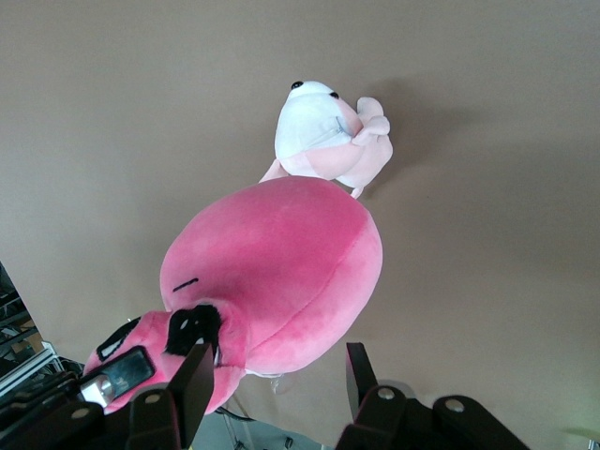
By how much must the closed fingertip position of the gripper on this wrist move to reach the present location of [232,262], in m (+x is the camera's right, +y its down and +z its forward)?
(-0.027, -0.040, 0.033)

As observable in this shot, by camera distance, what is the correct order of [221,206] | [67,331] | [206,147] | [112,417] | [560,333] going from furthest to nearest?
[67,331]
[206,147]
[560,333]
[221,206]
[112,417]

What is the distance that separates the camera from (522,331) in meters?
0.54

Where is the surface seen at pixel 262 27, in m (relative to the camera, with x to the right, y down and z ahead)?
(-0.057, -0.287, 0.521)

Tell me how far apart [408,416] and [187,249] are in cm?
15.4

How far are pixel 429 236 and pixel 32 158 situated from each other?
95.7 centimetres

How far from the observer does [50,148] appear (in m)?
0.85

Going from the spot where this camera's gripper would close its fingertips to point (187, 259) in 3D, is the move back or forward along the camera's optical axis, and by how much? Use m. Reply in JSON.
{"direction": "forward", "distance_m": 0.046}

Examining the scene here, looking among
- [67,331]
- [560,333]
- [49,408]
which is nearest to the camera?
[49,408]

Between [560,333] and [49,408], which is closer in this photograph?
[49,408]

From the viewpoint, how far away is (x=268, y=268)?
0.630 ft

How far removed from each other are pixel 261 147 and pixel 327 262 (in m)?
0.44

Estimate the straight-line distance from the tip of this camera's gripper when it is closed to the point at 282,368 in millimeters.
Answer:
32

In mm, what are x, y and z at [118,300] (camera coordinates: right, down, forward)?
(-509, 205, 999)

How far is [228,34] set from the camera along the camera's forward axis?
54.7cm

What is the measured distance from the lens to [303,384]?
0.81 meters

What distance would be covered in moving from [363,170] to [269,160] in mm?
194

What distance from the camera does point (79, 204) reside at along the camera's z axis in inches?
35.26

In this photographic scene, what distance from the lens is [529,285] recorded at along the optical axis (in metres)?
0.51

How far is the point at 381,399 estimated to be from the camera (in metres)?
0.11

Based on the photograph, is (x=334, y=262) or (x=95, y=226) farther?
(x=95, y=226)

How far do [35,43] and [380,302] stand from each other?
2.787 ft

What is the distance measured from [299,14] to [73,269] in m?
0.95

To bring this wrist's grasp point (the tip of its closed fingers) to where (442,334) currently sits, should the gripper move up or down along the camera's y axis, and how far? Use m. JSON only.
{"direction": "down", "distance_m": 0.120}

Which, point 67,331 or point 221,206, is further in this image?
point 67,331

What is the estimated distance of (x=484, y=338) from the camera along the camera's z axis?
22.59 inches

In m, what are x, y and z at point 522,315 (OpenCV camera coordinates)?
(0.325, 0.132, 0.531)
